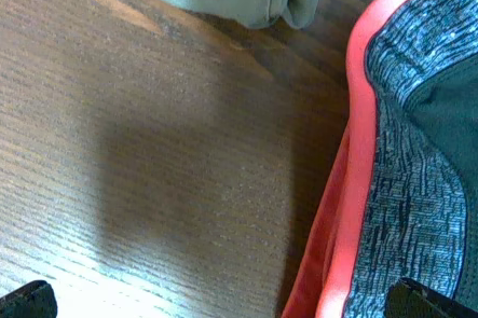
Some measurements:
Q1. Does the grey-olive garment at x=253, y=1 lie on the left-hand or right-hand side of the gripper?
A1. right

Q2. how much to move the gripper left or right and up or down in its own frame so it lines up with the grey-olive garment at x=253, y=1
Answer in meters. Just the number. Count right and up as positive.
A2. [0.014, 0.073]

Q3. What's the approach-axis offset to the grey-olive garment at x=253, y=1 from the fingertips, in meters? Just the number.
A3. 0.099

